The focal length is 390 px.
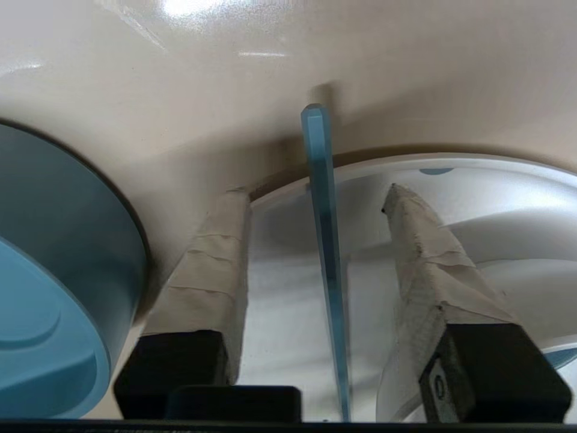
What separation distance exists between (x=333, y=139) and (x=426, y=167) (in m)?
0.034

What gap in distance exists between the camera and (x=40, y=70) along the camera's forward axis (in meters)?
0.132

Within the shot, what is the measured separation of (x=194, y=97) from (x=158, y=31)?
23mm

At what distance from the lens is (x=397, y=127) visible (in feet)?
0.455

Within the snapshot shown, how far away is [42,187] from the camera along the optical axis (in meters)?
0.126

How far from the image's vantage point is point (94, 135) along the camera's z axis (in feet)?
0.474

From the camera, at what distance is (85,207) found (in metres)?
0.136

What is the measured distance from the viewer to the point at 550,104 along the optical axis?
13.2cm

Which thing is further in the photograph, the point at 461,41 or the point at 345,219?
the point at 345,219

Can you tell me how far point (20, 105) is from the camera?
0.139 metres

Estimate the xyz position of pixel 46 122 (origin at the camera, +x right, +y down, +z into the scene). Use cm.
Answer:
(-8.9, -3.4, 14.3)

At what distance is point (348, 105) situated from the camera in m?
0.135

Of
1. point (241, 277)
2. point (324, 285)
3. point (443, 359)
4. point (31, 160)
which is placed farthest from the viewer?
point (324, 285)

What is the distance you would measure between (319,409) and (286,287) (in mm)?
100

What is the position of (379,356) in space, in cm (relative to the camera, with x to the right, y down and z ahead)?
(4.6, 7.2, 19.9)

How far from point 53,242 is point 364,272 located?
0.381ft

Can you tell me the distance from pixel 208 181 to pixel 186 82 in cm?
3.8

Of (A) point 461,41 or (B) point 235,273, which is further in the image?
(A) point 461,41

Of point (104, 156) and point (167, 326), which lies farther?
point (104, 156)

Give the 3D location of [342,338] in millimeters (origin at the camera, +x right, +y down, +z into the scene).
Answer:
(25, 57, 183)

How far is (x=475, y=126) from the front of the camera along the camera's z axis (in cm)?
13.7

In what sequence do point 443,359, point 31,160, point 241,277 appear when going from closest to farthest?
1. point 443,359
2. point 241,277
3. point 31,160

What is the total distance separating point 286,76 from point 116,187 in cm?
8.1
